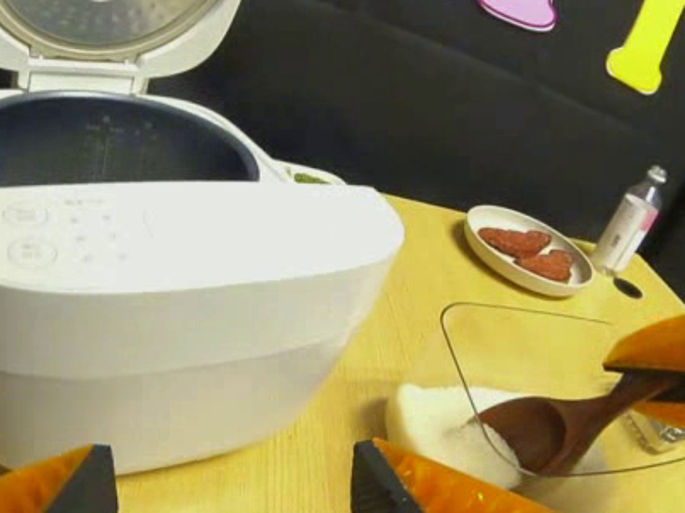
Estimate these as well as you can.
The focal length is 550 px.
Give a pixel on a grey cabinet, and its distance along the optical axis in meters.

Can't see any grey cabinet.

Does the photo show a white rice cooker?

Yes.

